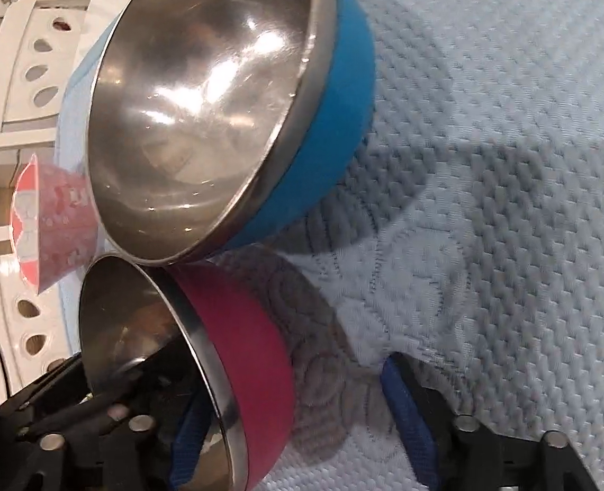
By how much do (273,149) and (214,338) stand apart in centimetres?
6.0

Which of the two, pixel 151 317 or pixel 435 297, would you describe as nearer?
pixel 435 297

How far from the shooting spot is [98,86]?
4.49 inches

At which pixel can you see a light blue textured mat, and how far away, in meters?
(532,218), 0.085 meters

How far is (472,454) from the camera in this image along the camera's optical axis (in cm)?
5.9

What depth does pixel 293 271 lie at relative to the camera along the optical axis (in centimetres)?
13.9

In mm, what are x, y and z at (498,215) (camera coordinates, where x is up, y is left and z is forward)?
(11, -64, 92)

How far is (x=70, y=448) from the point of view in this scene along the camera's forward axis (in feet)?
0.182

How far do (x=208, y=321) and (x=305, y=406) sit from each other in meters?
0.072

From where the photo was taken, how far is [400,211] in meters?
0.112

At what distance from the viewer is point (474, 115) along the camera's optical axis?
9.3 centimetres

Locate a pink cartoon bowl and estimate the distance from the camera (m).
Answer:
(51, 218), 0.204 m

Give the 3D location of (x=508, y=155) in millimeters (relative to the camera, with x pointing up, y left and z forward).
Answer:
(30, -67, 88)

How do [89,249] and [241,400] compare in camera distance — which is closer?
[241,400]

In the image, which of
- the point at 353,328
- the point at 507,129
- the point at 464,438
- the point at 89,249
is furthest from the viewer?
the point at 89,249

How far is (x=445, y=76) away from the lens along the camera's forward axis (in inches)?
3.78

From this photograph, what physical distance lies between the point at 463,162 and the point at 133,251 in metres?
0.115

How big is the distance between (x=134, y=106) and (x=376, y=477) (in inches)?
7.96

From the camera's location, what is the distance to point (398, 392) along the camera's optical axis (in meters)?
0.094
